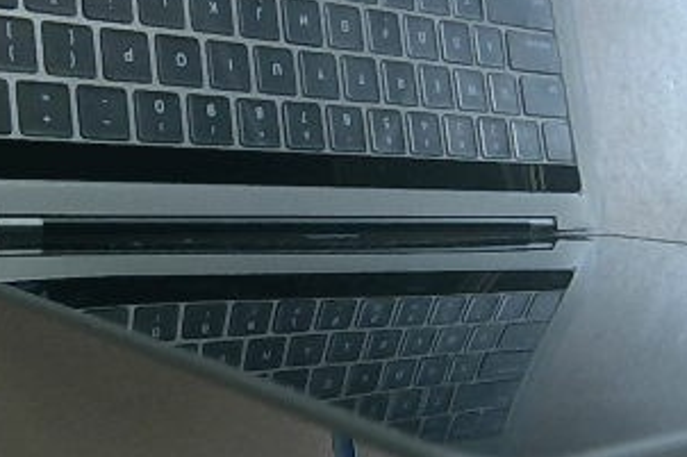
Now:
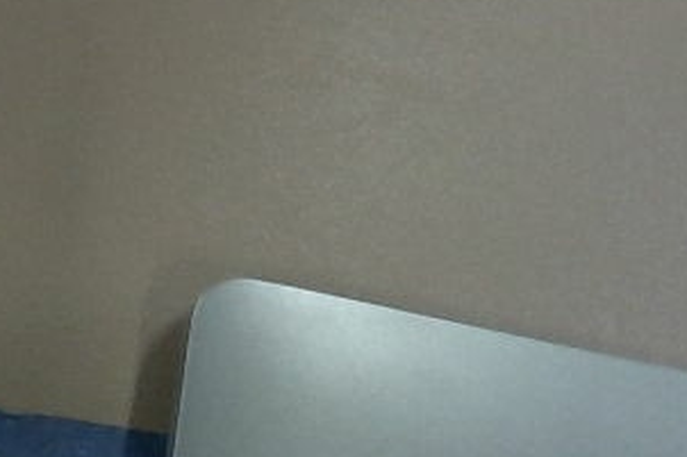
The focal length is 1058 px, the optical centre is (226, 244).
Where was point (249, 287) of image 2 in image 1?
out of view
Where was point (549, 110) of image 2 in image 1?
out of view
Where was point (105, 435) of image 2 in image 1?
out of view
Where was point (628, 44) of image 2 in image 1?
out of view
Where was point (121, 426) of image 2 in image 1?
out of view
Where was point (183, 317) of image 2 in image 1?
out of view
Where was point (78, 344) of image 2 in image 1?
out of view
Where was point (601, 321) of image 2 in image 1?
out of view
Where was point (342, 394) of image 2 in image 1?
out of view
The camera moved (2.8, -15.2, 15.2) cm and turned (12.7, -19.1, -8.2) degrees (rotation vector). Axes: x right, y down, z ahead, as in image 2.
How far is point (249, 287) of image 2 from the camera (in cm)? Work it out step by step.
Same point in image 1: out of view, so can't triangulate
Estimated depth ≈ 20.2 cm
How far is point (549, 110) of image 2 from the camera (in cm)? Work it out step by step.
Same point in image 1: out of view, so can't triangulate
Estimated depth ≈ 25.0 cm
